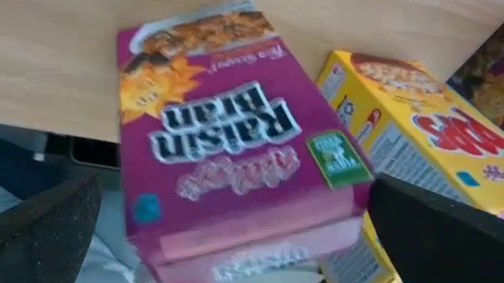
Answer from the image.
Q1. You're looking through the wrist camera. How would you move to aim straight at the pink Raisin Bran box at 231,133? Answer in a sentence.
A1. The horizontal and vertical correction to target the pink Raisin Bran box at 231,133 is 0.1 cm left and 1.3 cm up.

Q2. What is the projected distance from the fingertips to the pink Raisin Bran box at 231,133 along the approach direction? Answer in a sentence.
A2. The remaining forward travel before the fingers are even with the pink Raisin Bran box at 231,133 is 1.2 cm.

